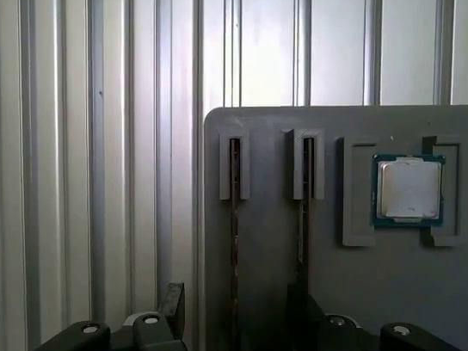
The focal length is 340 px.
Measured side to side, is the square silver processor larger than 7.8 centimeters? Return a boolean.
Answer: false
